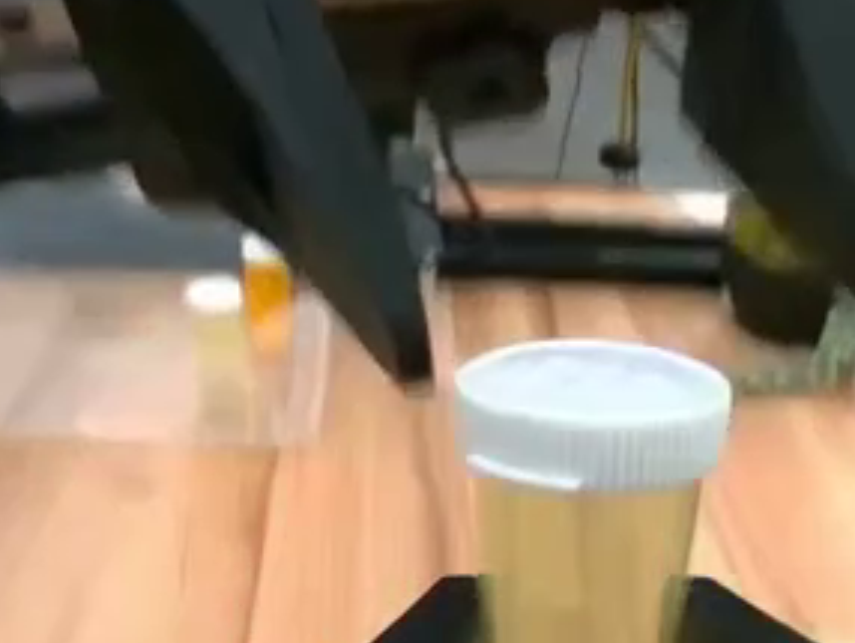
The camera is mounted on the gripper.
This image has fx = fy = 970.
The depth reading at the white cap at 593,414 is 3.5 inches.
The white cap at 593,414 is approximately 1.0 inches in width.
